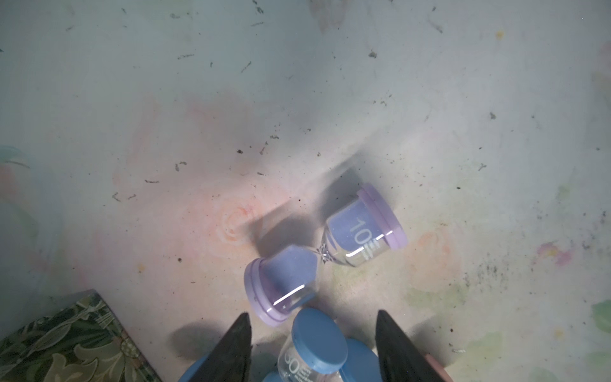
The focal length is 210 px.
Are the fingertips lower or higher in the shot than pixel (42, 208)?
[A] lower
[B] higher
[A] lower
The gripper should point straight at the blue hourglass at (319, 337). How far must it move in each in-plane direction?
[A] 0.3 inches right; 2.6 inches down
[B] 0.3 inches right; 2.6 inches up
[A] 0.3 inches right; 2.6 inches down
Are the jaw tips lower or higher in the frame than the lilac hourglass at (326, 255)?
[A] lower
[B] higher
[A] lower
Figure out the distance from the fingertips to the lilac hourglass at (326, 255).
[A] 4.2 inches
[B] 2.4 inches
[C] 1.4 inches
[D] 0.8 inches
[B] 2.4 inches
